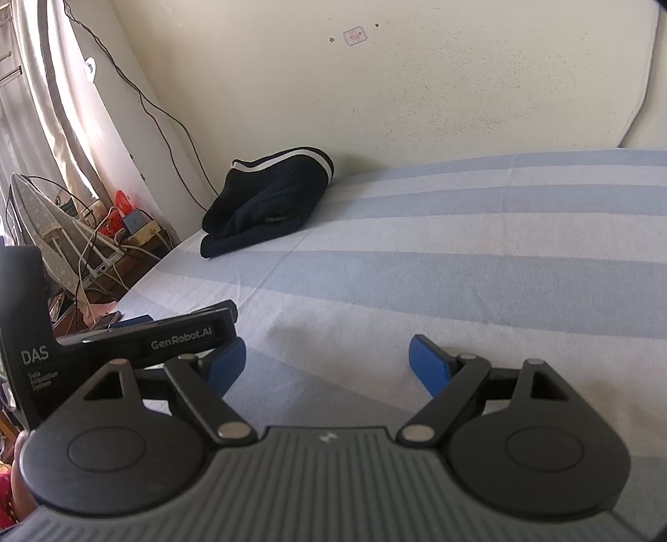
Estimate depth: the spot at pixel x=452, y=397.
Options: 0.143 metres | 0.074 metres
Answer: 0.074 metres
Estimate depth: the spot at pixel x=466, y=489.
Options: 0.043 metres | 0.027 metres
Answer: 0.043 metres
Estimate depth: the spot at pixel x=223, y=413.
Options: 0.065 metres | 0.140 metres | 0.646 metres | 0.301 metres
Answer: 0.065 metres
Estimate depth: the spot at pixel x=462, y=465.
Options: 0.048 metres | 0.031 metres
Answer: 0.048 metres
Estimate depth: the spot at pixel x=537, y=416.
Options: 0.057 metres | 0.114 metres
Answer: 0.057 metres
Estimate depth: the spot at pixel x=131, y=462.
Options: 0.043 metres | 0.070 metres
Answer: 0.043 metres
